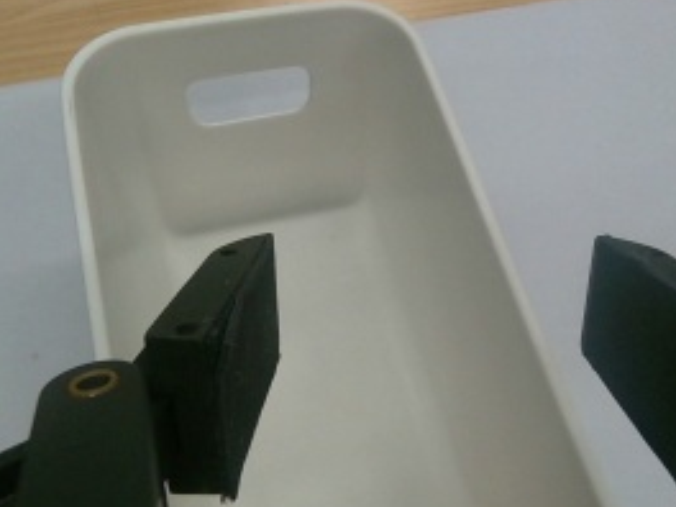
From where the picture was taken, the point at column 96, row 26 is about 308 mm away.
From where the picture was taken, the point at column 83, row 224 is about 130 mm away.
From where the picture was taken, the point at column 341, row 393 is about 215 mm away.
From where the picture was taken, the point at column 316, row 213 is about 245 mm away.
